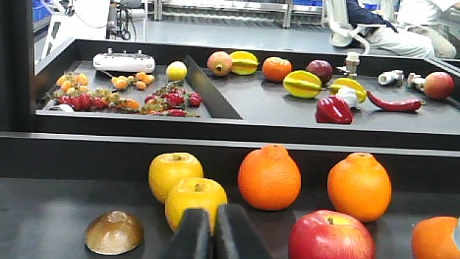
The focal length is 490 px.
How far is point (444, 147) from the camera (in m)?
0.940
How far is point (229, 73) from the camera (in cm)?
155.6
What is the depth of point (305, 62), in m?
1.580
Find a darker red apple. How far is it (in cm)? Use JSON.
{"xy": [318, 68], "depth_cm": 147.0}
